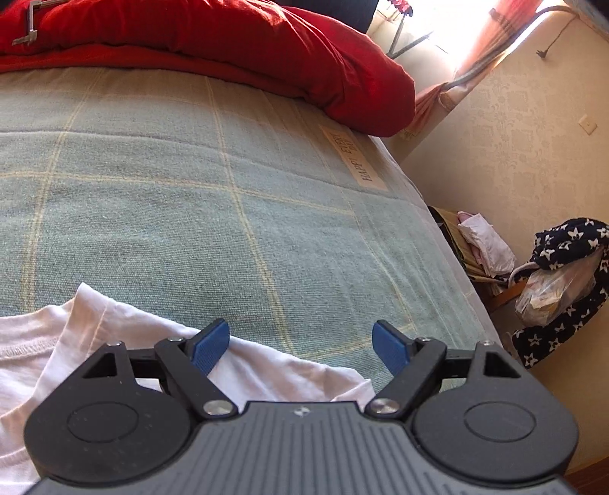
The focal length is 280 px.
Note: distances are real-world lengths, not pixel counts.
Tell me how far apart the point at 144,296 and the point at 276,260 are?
102mm

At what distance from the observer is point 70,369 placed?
0.09 metres

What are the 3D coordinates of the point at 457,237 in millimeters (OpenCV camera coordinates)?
(554, -71, 895)

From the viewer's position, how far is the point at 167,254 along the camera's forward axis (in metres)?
0.16

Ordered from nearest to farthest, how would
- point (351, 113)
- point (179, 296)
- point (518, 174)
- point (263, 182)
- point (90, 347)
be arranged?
1. point (90, 347)
2. point (179, 296)
3. point (263, 182)
4. point (351, 113)
5. point (518, 174)

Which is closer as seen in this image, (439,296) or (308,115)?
(439,296)

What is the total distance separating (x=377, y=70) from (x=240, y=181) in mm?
428

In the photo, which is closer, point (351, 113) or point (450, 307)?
point (450, 307)

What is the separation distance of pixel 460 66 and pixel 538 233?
1119 millimetres

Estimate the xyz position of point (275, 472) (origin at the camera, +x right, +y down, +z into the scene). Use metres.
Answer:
(-0.005, 0.040, 0.041)

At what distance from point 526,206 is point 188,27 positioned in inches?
57.59

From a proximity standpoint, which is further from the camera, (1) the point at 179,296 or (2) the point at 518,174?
(2) the point at 518,174

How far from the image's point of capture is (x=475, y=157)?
1.25 meters

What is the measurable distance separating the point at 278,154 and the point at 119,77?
23.1 cm

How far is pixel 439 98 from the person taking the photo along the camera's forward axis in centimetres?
139.0

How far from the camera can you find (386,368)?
211mm

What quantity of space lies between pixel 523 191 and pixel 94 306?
1.55m

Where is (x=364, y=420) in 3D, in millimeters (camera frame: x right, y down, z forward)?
(14, 37, 56)

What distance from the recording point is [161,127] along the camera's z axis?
226 mm

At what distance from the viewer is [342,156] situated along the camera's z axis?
0.42 meters

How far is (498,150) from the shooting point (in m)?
1.13

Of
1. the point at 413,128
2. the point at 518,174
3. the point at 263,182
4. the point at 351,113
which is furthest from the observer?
the point at 413,128

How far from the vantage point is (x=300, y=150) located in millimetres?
346
